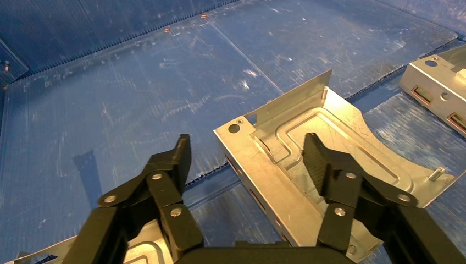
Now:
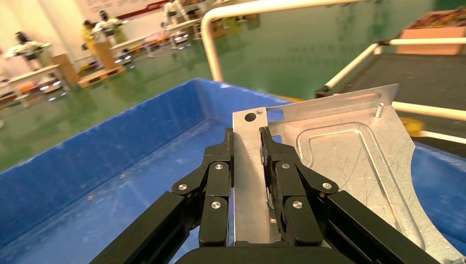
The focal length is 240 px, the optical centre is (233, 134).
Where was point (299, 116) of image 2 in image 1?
moved
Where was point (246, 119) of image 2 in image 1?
moved
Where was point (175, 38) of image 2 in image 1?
out of view
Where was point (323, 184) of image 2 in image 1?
on the gripper
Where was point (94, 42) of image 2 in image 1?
out of view
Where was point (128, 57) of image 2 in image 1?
out of view
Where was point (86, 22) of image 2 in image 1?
out of view
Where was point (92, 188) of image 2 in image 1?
[169, 23]
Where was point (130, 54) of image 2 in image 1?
out of view
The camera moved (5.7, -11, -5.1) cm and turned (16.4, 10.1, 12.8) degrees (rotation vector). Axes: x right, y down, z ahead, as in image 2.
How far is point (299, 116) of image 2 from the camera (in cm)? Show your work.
In image 1: it moved, so can't triangulate
Estimated depth ≈ 19.7 cm
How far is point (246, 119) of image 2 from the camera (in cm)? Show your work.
In image 1: it moved, so can't triangulate
Estimated depth ≈ 17.7 cm
